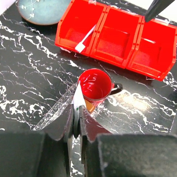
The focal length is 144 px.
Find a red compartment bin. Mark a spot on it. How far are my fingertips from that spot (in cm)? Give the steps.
Where the fingertips would meet: at (76, 108), depth: about 14.9 cm
Red compartment bin: at (151, 48), depth: about 52.5 cm
Ahead = object depth - fingertip depth = 52.5 - 14.9 = 37.6 cm
Right of the fingertips: about 27.2 cm
Down from the fingertips: about -17.3 cm
Total distance = sqrt(ahead^2 + right^2 + down^2) = sqrt(37.6^2 + 27.2^2 + (-17.3)^2) = 49.5 cm
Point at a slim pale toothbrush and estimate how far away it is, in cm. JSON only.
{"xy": [85, 38], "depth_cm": 47.6}
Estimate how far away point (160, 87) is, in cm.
46.7
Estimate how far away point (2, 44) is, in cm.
49.5
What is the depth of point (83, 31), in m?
0.53
